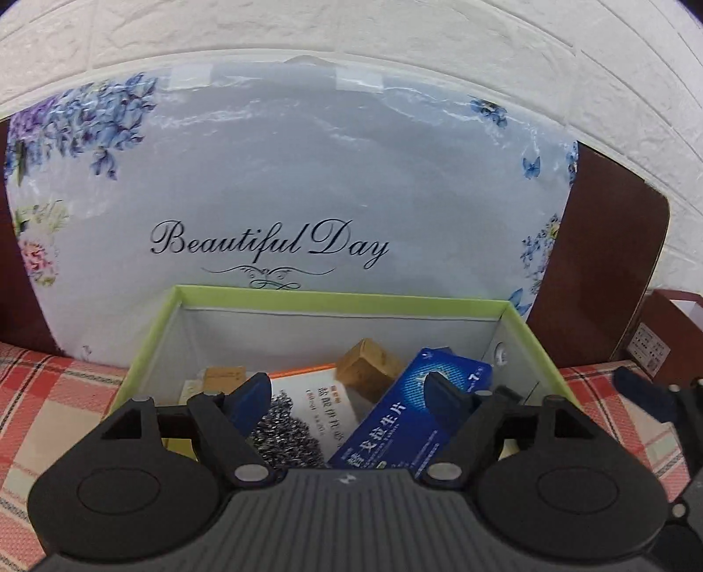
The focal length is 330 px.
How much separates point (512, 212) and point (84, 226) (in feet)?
1.06

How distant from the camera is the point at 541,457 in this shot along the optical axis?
5.8cm

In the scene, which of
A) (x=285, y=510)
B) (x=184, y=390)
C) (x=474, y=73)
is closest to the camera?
(x=285, y=510)

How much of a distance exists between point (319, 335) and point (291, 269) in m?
0.06

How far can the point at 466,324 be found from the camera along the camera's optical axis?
0.855ft

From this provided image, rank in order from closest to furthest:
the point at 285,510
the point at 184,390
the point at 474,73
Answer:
the point at 285,510
the point at 474,73
the point at 184,390

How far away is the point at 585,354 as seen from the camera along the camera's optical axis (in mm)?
324

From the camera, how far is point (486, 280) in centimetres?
24.8

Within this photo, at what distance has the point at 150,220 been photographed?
19.1cm

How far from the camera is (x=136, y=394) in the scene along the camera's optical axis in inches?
5.79

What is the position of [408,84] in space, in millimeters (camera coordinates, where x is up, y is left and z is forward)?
(133, -39, 170)

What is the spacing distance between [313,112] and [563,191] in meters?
0.20

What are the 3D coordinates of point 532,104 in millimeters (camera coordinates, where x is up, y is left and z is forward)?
(152, -146, 193)

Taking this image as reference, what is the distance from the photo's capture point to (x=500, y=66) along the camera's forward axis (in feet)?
0.58

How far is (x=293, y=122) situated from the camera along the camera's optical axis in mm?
173

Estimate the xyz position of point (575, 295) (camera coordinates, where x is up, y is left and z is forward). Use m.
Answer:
(0.002, -0.231, 0.271)

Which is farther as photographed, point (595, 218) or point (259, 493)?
point (595, 218)

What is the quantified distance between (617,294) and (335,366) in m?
0.33

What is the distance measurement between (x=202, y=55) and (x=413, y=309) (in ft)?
0.80

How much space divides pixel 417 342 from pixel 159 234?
0.22 meters

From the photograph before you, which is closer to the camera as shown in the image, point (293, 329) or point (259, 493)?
point (259, 493)

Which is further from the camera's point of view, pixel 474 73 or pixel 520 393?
pixel 520 393

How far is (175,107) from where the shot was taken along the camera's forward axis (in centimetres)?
15.6
